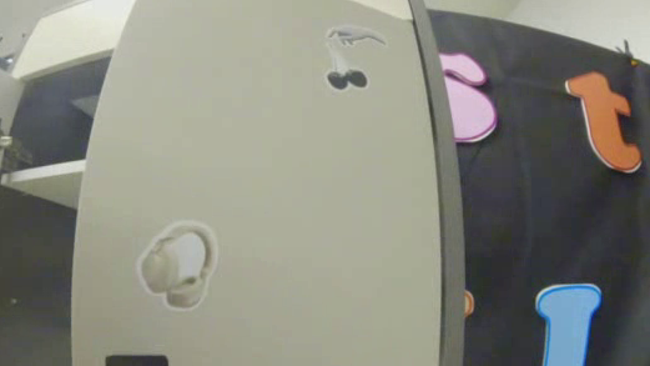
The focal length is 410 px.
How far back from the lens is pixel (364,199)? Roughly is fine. 12 in.
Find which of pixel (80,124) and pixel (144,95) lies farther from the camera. Pixel (80,124).
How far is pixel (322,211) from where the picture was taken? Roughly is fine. 11 in.
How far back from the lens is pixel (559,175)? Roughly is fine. 28 in.
